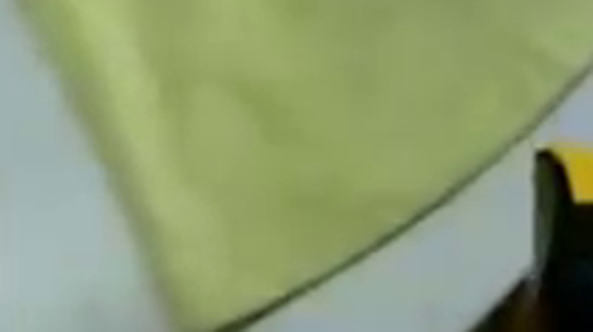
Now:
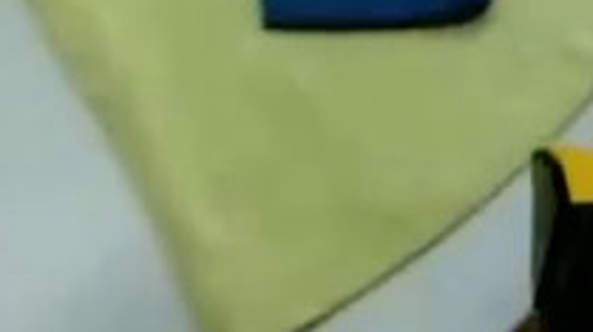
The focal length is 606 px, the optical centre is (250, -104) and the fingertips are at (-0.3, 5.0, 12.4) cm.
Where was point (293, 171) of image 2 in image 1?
[263, 165]
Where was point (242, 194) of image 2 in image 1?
[212, 186]
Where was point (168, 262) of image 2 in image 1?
[138, 248]
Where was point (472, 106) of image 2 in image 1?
[438, 108]
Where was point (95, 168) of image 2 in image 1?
[74, 160]
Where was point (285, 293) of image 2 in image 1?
[247, 277]
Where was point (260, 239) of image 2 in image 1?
[226, 228]
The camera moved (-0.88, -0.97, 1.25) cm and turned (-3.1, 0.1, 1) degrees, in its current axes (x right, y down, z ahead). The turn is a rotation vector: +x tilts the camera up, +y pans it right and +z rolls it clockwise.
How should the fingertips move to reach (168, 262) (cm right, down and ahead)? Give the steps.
Match in image 1: (138, 248)
Lens distortion: too large to triangulate
Estimated depth ≈ 15.3 cm
Right of the camera ≈ -2.4 cm
Down from the camera ≈ 10.7 cm
From the fingertips = (right, down, depth) − fingertips = (-2.4, 10.7, 15.3) − (-0.3, 5.0, 12.4) = (-2.1, 5.7, 2.9) cm
Between the fingers? no
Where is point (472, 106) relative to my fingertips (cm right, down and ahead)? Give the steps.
Match in image 1: (438, 108)
Lens distortion: too large to triangulate
Estimated depth ≈ 19.2 cm
Right of the camera ≈ 7.7 cm
Down from the camera ≈ 7.3 cm
From the fingertips = (right, down, depth) − fingertips = (7.7, 7.3, 19.2) − (-0.3, 5.0, 12.4) = (8.0, 2.3, 6.8) cm
Between the fingers? no
